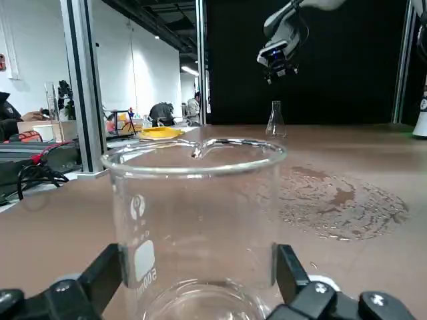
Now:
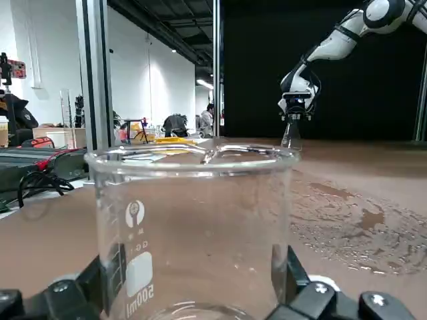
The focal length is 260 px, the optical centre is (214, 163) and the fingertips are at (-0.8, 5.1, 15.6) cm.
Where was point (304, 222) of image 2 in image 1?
[284, 201]
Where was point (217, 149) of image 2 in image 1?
[206, 141]
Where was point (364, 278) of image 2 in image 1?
[331, 245]
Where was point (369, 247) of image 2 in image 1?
[338, 219]
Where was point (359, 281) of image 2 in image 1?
[327, 248]
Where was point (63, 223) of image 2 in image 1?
[64, 212]
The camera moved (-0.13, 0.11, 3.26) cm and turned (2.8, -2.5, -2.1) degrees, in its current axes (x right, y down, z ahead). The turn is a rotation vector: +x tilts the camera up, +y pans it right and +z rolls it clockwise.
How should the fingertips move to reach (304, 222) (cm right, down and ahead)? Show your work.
In image 1: (284, 201)
Lens distortion: small
Without the rotation = (284, 201) rotated by (-2.8, 2.5, 2.1) degrees = (295, 217)
Shift in x = 295 - 304 = -9 px, too small to triangulate
Depth by eye ≈ 33.9 cm
Right of the camera = (x - centre x) · depth / focal length = (304 - 214) · 33.9 / 260 = 11.7 cm
Down from the camera = (y - centre y) · depth / focal length = (222 - 163) · 33.9 / 260 = 7.7 cm
Offset = (right, down, depth) - fingertips = (11.7, 7.7, 33.9) - (-0.8, 5.1, 15.6) = (12.5, 2.6, 18.3) cm
Would the fingertips close on that exact spot? no
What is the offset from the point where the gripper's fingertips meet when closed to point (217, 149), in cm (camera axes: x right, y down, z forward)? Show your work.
In image 1: (206, 141)
Lens distortion: small
Without the rotation = (206, 141) rotated by (-2.8, 2.5, 2.1) degrees = (218, 154)
Shift in y = 154 - 149 = 5 px, too small to triangulate
Depth by eye ≈ 20.5 cm
Right of the camera = (x - centre x) · depth / focal length = (217 - 214) · 20.5 / 260 = 0.2 cm
Down from the camera = (y - centre y) · depth / focal length = (149 - 163) · 20.5 / 260 = -1.1 cm
Offset = (right, down, depth) - fingertips = (0.2, -1.1, 20.5) - (-0.8, 5.1, 15.6) = (1.0, -6.2, 4.9) cm
Would the fingertips close on that exact spot? no
